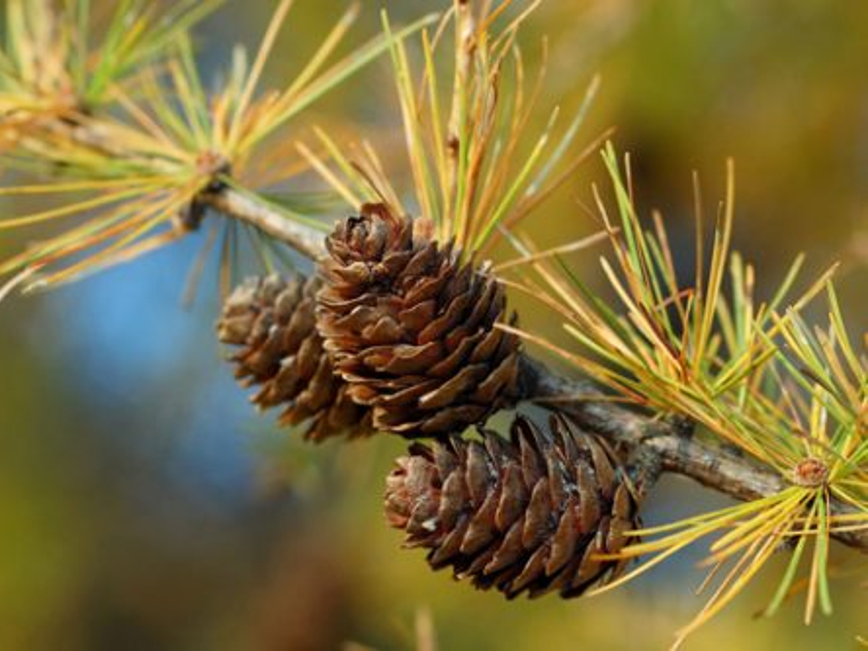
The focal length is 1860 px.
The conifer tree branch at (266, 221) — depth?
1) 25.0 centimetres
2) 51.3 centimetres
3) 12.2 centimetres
1
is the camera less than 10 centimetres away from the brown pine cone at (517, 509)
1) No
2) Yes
1
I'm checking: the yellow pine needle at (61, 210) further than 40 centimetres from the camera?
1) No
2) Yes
1
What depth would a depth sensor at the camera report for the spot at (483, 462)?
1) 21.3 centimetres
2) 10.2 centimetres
1
